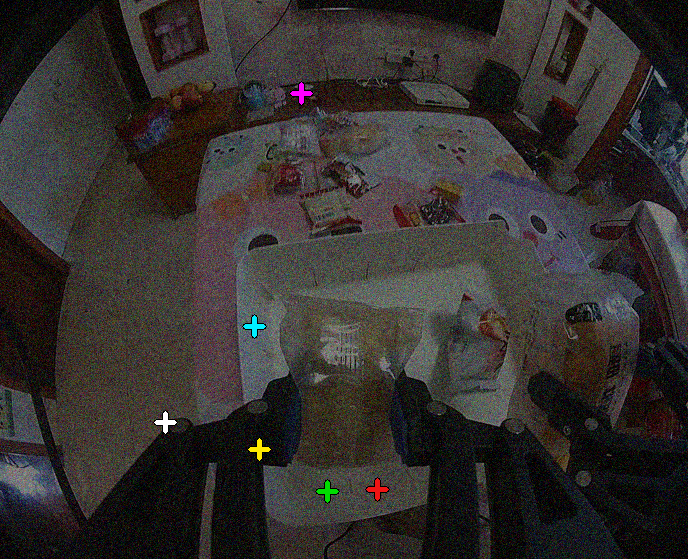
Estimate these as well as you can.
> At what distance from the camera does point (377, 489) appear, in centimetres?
18.8
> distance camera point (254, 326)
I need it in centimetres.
23.9
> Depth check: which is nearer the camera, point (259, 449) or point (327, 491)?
point (259, 449)
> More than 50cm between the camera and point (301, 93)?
yes
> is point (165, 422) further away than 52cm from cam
yes
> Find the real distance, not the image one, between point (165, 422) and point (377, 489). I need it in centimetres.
101.3
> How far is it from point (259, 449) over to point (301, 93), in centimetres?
143.1
